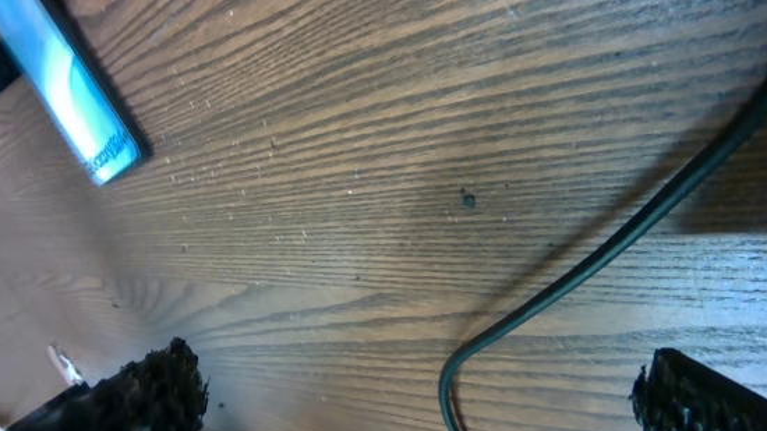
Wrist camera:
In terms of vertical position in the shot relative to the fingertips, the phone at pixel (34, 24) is further up.
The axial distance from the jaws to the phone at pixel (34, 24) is 173 mm.
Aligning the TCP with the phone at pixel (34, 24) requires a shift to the left.
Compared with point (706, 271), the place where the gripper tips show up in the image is lower.
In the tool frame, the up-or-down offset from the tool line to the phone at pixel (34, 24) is 60 mm up.
